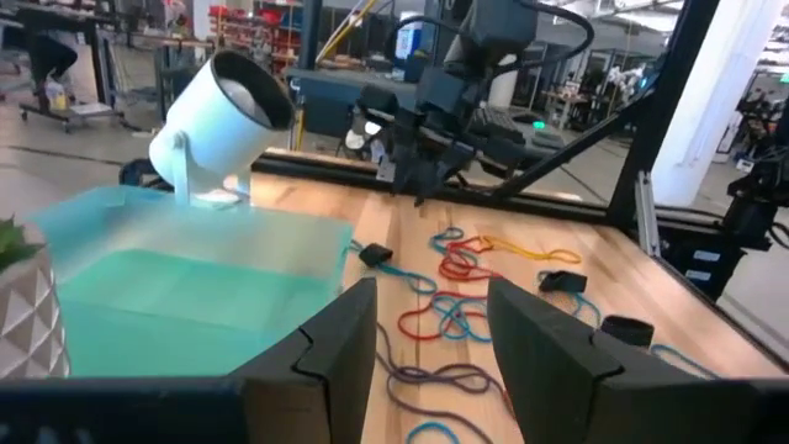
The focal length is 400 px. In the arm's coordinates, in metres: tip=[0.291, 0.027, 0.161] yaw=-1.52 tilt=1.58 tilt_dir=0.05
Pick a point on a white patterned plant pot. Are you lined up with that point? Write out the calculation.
White patterned plant pot: at (33, 357)
Where the gripper would land if lowered straight down: below the image
Gap right in the image ≈ -0.156 m
Gap up in the image ≈ 0.044 m
Image right, in the arm's axes = (cos(yaw), sin(yaw)) = (cos(-1.52), sin(-1.52)) = (0.051, -0.999)
Image up, in the arm's axes = (-sin(yaw), cos(yaw)) = (0.999, 0.051)
Move = gap right × image right + gap up × image up = -0.156 × (0.051, -0.999) + 0.044 × (0.999, 0.051) = (0.036, 0.158) m
New position = tip + move = (0.291, 0.027) + (0.036, 0.158) = (0.327, 0.185) m
Length of the move = √(0.036² + 0.158²) = 0.162 m
Lined up (within 0.02 m)? 0.162 ≥ 0.02, so no
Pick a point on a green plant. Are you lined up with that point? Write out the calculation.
Green plant: at (17, 250)
Where the gripper would land if lowered straight down: below the image
Gap right in the image ≈ -0.174 m
Gap up in the image ≈ 0.063 m
Image right, in the arm's axes = (cos(yaw), sin(yaw)) = (cos(-1.52), sin(-1.52)) = (0.051, -0.999)
Image up, in the arm's axes = (-sin(yaw), cos(yaw)) = (0.999, 0.051)
Move = gap right × image right + gap up × image up = -0.174 × (0.051, -0.999) + 0.063 × (0.999, 0.051) = (0.054, 0.177) m
New position = tip + move = (0.291, 0.027) + (0.054, 0.177) = (0.345, 0.204) m
Length of the move = √(0.054² + 0.177²) = 0.185 m
Lined up (within 0.02 m)? 0.185 ≥ 0.02, so no
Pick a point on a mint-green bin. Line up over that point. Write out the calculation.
Mint-green bin: at (190, 281)
Where the gripper would land if lowered straight down: below the image
Gap right in the image ≈ -0.189 m
Gap up in the image ≈ 0.242 m
Image right, in the arm's axes = (cos(yaw), sin(yaw)) = (cos(-1.52), sin(-1.52)) = (0.051, -0.999)
Image up, in the arm's axes = (-sin(yaw), cos(yaw)) = (0.999, 0.051)
Move = gap right × image right + gap up × image up = -0.189 × (0.051, -0.999) + 0.242 × (0.999, 0.051) = (0.232, 0.201) m
New position = tip + move = (0.291, 0.027) + (0.232, 0.201) = (0.523, 0.228) m
Length of the move = √(0.232² + 0.201²) = 0.307 m
Already lined up (within 0.02 m)? 0.307 ≥ 0.02, so no
